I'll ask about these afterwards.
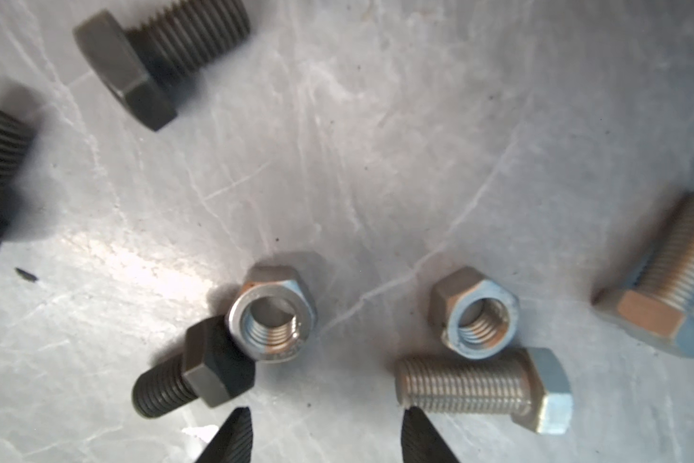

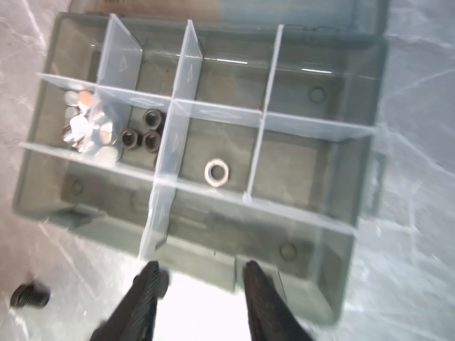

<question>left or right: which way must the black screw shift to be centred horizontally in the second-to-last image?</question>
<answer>right</answer>
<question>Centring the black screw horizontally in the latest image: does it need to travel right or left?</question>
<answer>right</answer>
